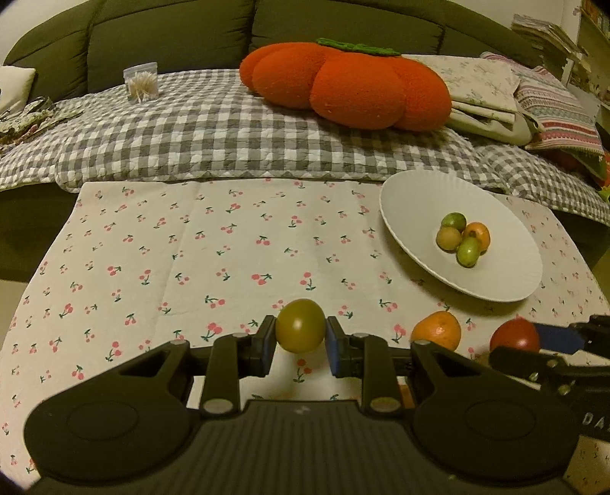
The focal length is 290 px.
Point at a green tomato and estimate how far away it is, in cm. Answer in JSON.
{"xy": [300, 330], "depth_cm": 13.6}
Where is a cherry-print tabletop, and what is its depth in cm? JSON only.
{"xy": [191, 248], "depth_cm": 26.5}
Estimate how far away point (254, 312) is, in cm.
22.3
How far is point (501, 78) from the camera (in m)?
0.44
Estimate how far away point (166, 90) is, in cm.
48.3
